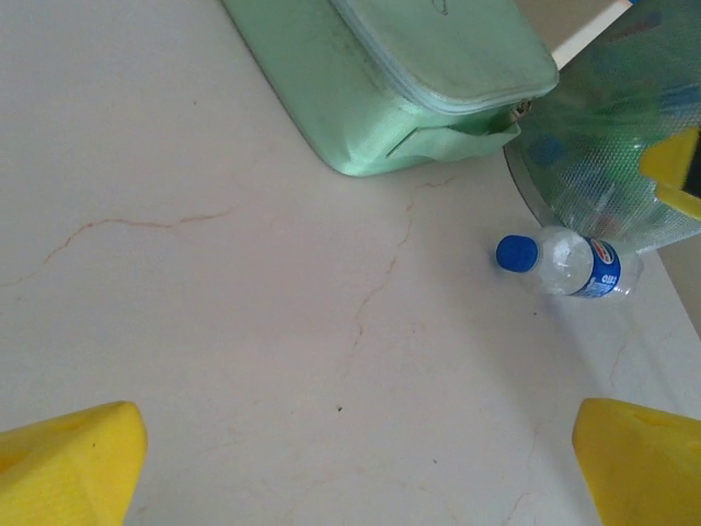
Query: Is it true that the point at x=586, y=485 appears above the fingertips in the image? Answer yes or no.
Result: No
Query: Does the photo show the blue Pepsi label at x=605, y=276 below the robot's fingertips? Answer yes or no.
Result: No
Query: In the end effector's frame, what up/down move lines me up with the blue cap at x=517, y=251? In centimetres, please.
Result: Down by 7.0 cm
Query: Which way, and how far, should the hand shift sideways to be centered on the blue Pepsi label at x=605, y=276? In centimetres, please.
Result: Right by 21.6 cm
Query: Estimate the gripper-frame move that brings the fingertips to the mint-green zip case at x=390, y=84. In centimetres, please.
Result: Right by 2.0 cm; up by 5.7 cm; forward by 20.3 cm
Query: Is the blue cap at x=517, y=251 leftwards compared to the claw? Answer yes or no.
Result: No
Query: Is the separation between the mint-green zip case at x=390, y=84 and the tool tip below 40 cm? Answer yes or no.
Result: Yes
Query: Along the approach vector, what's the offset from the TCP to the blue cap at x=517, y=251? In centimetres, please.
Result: Approx. 24.8 cm
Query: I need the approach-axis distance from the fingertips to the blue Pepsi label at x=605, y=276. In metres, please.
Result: Approx. 0.260 m
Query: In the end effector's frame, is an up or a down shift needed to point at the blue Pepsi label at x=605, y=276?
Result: Down
